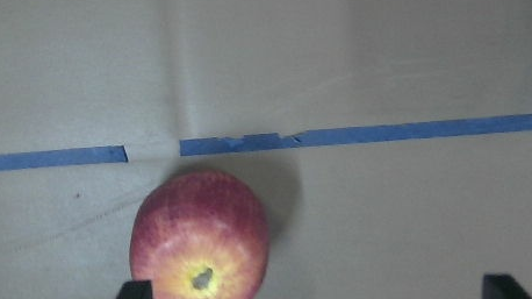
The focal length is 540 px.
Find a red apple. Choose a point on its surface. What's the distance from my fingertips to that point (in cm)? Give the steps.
Where the fingertips would meet: pixel (313, 289), depth ≈ 16.0 cm
Red apple: pixel (200, 234), depth ≈ 27.3 cm
Ahead = object depth - fingertip depth = 27.3 - 16.0 = 11.3 cm
Right of the fingertips ≈ -4.9 cm
Down from the fingertips ≈ 1.3 cm
Distance = √(ahead² + right² + down²) = √(11.3² + (-4.9)² + 1.3²) = 12.4 cm
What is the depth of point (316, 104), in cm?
31.4
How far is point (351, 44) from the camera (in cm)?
30.9
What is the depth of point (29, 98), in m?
0.315
